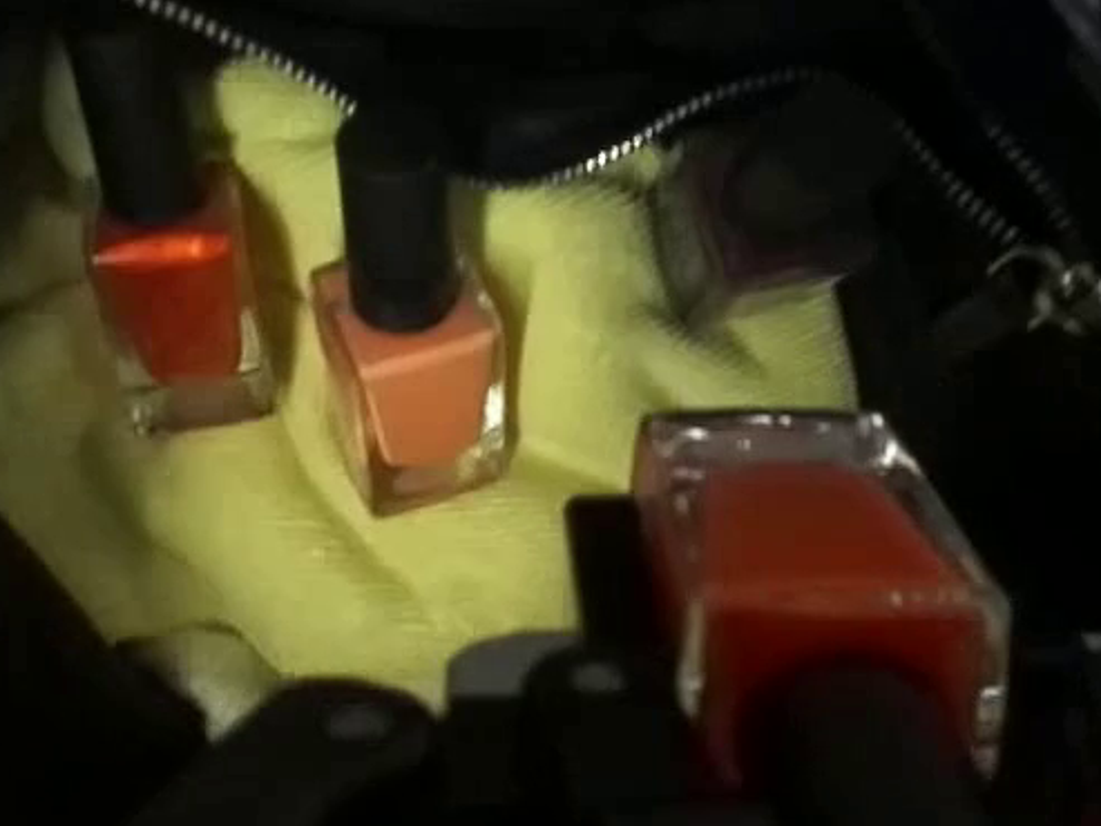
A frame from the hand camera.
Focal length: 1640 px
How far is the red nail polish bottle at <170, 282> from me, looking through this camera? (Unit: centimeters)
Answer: Approximately 27.4 centimeters.
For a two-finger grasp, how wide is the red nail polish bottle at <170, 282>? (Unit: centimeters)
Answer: Looks like 2.6 centimeters.
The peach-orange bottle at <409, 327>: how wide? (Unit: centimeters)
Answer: Approximately 2.8 centimeters.
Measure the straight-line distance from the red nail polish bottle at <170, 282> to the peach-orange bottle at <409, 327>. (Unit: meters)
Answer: Somewhere around 0.043 meters.
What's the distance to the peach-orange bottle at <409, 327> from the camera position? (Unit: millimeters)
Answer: Roughly 263 millimeters.
